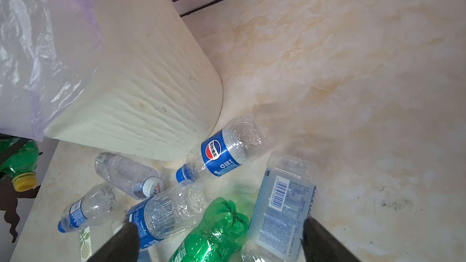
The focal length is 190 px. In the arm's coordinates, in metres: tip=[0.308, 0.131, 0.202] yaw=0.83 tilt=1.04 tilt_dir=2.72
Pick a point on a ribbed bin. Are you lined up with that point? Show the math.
Ribbed bin: pixel (147, 78)
Where the gripper would land if lowered straight down: (278, 229)
Gap right in the image ~ -0.096 m
Gap up in the image ~ 0.141 m
Image right, in the arm's axes = (cos(yaw), sin(yaw)) = (cos(0.83), sin(0.83)) = (0.675, 0.738)
Image up, in the arm's axes = (-sin(yaw), cos(yaw)) = (-0.738, 0.675)
Move = gap right * image right + gap up * image up = -0.096 * (0.675, 0.738) + 0.141 * (-0.738, 0.675) = (-0.169, 0.024) m
Target = tip + move = (0.308, 0.131) + (-0.169, 0.024) = (0.139, 0.155) m
Length of the move = sqrt((-0.169)**2 + 0.024**2) = 0.171 m
Lined up (within 0.02 m)? 0.171 >= 0.02, so no
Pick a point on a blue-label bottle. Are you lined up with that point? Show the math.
Blue-label bottle: pixel (221, 151)
Where the gripper would land if lowered straight down: (278, 229)
Gap right in the image ~ -0.063 m
Gap up in the image ~ 0.088 m
Image right, in the arm's axes = (cos(yaw), sin(yaw)) = (cos(0.83), sin(0.83)) = (0.675, 0.738)
Image up, in the arm's axes = (-sin(yaw), cos(yaw)) = (-0.738, 0.675)
Move = gap right * image right + gap up * image up = -0.063 * (0.675, 0.738) + 0.088 * (-0.738, 0.675) = (-0.107, 0.013) m
Target = tip + move = (0.308, 0.131) + (-0.107, 0.013) = (0.201, 0.144) m
Length of the move = sqrt((-0.107)**2 + 0.013**2) = 0.108 m
Lined up (within 0.02 m)? 0.108 >= 0.02, so no
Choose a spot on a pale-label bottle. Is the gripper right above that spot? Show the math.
Pale-label bottle: pixel (279, 209)
Where the gripper would land if lowered straight down: (278, 229)
Gap right in the image ~ 0.004 m
Gap up in the image ~ 0.017 m
Image right, in the arm's axes = (cos(yaw), sin(yaw)) = (cos(0.83), sin(0.83)) = (0.675, 0.738)
Image up, in the arm's axes = (-sin(yaw), cos(yaw)) = (-0.738, 0.675)
Move = gap right * image right + gap up * image up = 0.004 * (0.675, 0.738) + 0.017 * (-0.738, 0.675) = (-0.010, 0.014) m
Target = tip + move = (0.308, 0.131) + (-0.010, 0.014) = (0.298, 0.145) m
Length of the move = sqrt((-0.010)**2 + 0.014**2) = 0.017 m
Lined up (within 0.02 m)? 0.017 < 0.02, so yes
